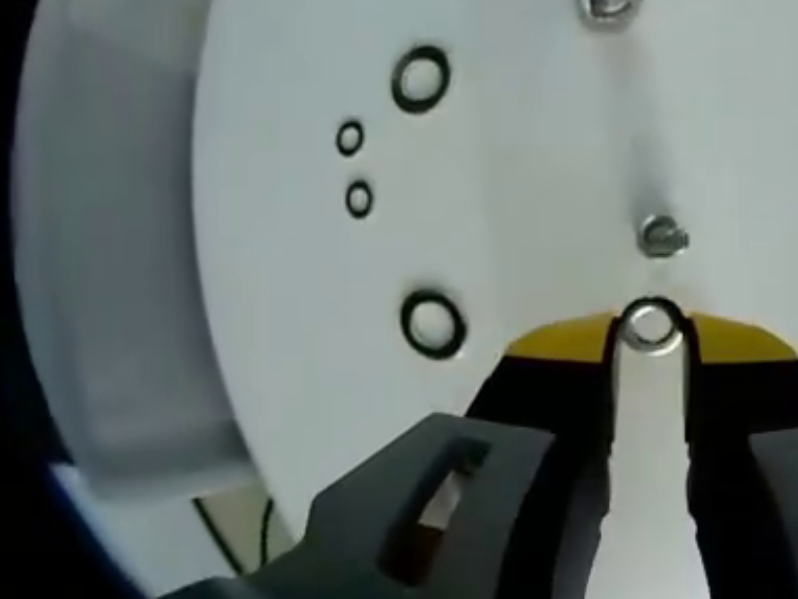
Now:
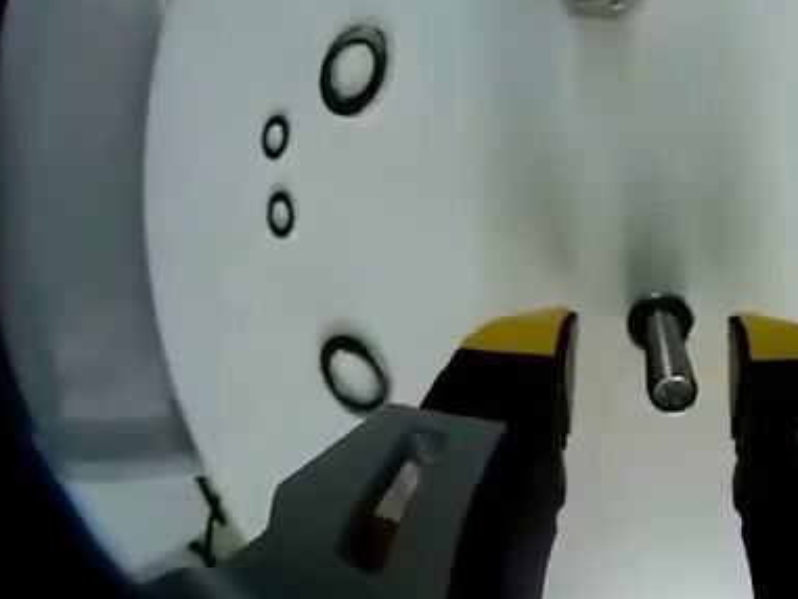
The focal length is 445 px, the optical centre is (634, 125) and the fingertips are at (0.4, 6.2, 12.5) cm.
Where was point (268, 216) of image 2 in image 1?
[347, 201]
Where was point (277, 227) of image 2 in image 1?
[356, 210]
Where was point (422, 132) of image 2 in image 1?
[484, 122]
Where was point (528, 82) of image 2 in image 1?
[562, 80]
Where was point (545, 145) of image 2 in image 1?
[581, 139]
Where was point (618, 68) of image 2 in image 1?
[627, 74]
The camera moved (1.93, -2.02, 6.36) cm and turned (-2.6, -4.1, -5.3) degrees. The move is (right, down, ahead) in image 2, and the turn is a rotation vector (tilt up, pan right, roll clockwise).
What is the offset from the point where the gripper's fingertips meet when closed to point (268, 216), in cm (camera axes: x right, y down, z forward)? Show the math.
Match in image 1: (347, 201)
Lens distortion: too large to triangulate
Depth by eye: about 13.8 cm
Right of the camera: about -15.5 cm
Down from the camera: about 3.9 cm
From the fingertips = (right, down, depth) - fingertips = (-15.5, 3.9, 13.8) - (0.4, 6.2, 12.5) = (-15.9, -2.3, 1.3) cm
Between the fingers? no
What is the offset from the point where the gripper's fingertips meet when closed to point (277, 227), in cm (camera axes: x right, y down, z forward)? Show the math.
Match in image 1: (356, 210)
Lens distortion: too large to triangulate
Depth by eye: about 13.7 cm
Right of the camera: about -14.9 cm
Down from the camera: about 4.3 cm
From the fingertips = (right, down, depth) - fingertips = (-14.9, 4.3, 13.7) - (0.4, 6.2, 12.5) = (-15.3, -1.9, 1.2) cm
Between the fingers? no
